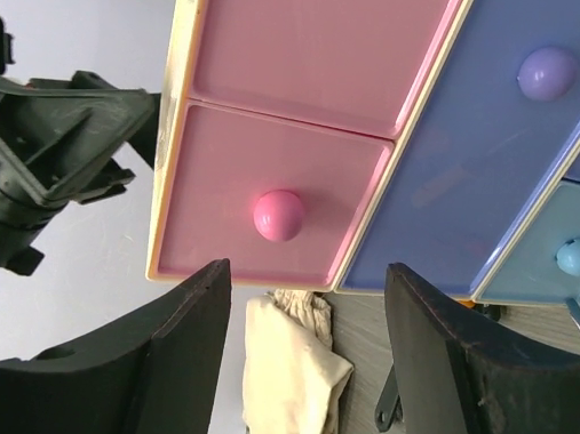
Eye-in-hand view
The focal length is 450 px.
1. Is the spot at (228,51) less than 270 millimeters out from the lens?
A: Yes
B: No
A
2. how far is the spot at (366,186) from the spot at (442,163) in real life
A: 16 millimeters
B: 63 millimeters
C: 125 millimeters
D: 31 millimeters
D
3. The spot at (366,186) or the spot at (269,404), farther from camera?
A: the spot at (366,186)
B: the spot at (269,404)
B
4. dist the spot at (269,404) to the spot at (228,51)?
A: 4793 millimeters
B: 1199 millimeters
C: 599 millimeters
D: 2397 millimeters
C
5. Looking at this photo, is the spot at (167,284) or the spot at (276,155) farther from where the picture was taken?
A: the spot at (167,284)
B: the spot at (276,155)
A
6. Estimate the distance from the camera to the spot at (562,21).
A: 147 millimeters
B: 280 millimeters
A
